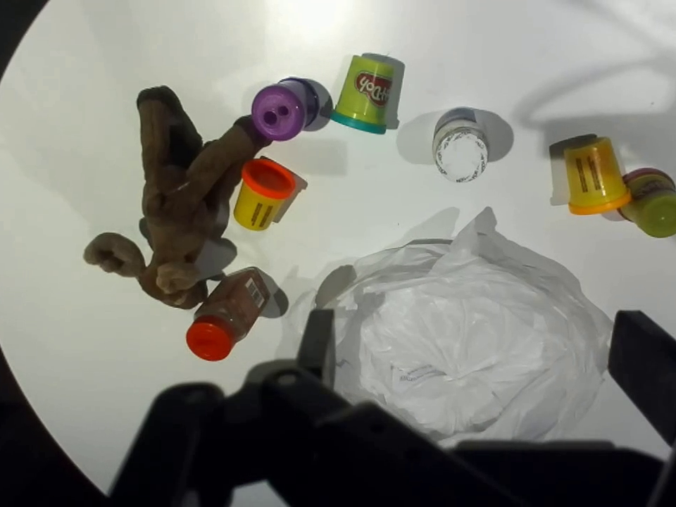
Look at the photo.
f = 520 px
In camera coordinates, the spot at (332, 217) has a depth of 20.6 inches.
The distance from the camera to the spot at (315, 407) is 4.1 inches.
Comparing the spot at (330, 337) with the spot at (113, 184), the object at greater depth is the spot at (113, 184).
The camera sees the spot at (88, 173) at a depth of 22.1 inches.
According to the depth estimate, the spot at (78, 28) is 19.5 inches from the camera.
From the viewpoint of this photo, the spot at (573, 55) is 16.3 inches away.
